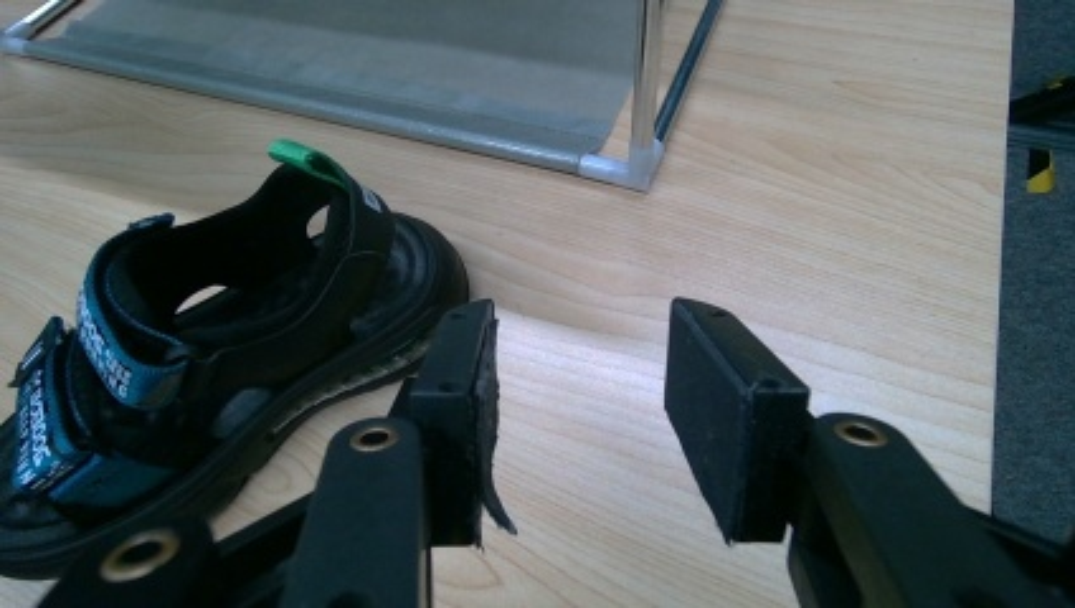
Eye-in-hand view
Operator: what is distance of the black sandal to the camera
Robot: It's 156 millimeters away.
